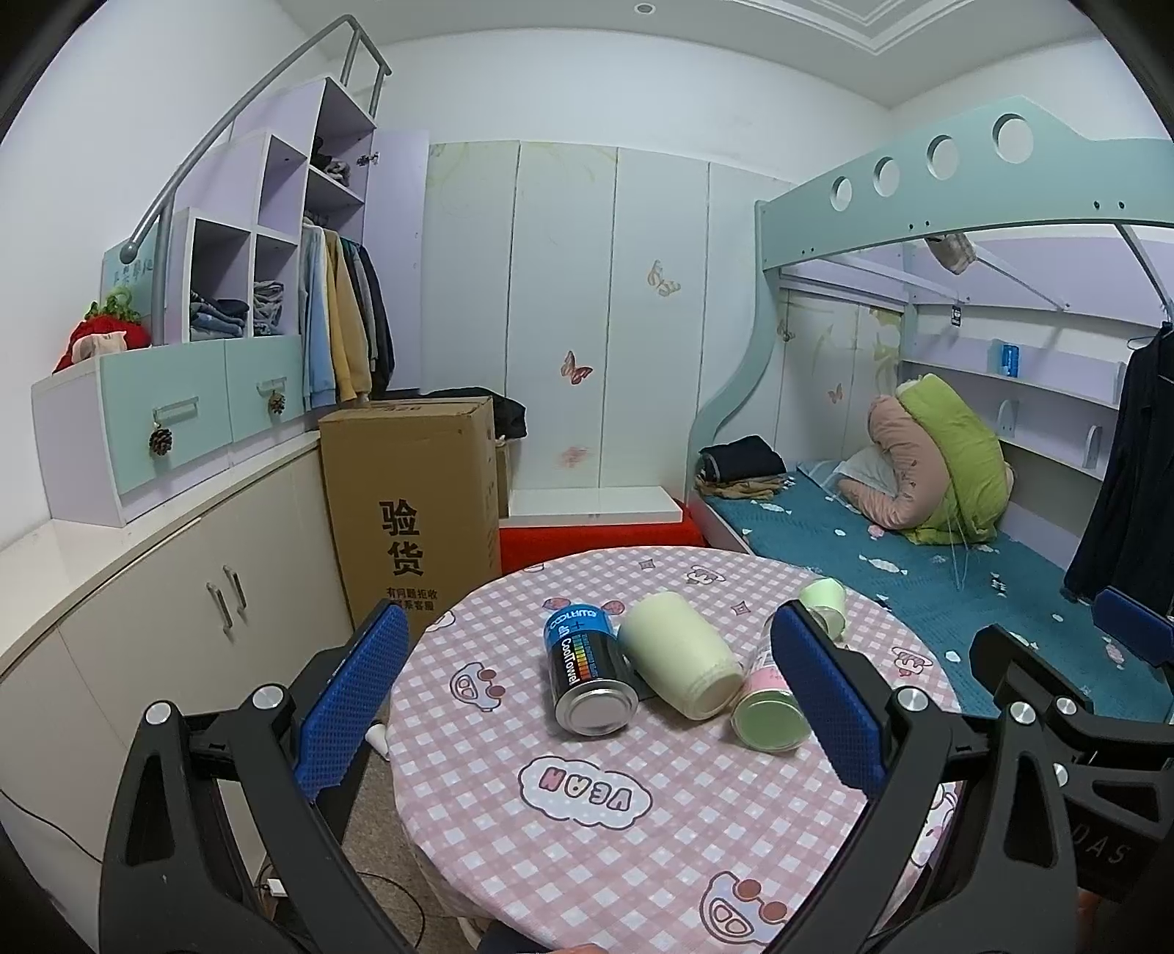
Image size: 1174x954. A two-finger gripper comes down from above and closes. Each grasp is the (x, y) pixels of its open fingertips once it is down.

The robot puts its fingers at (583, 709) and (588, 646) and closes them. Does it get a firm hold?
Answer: No

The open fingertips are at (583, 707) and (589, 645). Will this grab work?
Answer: No

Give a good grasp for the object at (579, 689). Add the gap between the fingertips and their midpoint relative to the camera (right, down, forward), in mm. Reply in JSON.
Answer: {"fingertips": [[538, 667], [635, 676]], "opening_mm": 83, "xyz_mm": [-1, 166, 362]}

